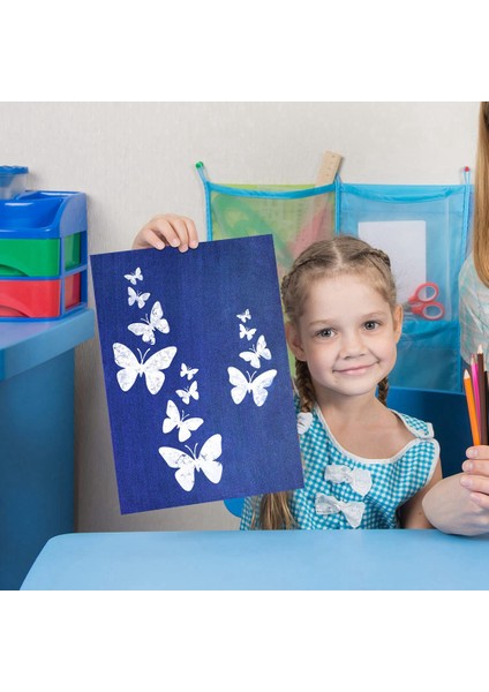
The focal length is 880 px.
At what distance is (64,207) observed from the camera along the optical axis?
1720 mm

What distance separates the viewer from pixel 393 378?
1883 millimetres

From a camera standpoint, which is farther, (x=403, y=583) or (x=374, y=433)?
(x=374, y=433)

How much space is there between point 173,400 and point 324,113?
1.11 m

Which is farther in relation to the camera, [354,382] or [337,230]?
[337,230]

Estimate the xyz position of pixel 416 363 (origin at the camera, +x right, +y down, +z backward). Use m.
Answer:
(0.37, 0.04, -1.86)

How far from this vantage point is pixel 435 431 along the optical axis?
1331 mm

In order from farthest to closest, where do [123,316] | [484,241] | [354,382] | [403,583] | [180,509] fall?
[180,509] → [484,241] → [354,382] → [123,316] → [403,583]

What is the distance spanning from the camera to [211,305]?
0.90 meters

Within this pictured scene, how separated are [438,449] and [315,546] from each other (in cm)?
38

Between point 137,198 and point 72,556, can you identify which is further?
point 137,198

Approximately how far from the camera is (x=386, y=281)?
1.14 metres

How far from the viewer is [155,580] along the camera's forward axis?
730mm

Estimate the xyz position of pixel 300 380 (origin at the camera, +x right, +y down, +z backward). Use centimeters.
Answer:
(8, 5, -118)

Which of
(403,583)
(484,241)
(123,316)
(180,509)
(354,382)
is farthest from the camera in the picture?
(180,509)

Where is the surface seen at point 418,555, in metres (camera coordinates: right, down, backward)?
(0.16, 0.19, -0.79)

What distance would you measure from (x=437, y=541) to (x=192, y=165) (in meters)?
1.20

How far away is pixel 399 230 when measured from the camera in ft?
6.04

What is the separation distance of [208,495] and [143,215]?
1101 mm

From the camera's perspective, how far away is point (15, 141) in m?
1.86

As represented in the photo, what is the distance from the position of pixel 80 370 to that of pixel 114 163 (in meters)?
0.46

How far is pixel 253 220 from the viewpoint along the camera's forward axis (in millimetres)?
1859

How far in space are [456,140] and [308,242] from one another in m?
0.37
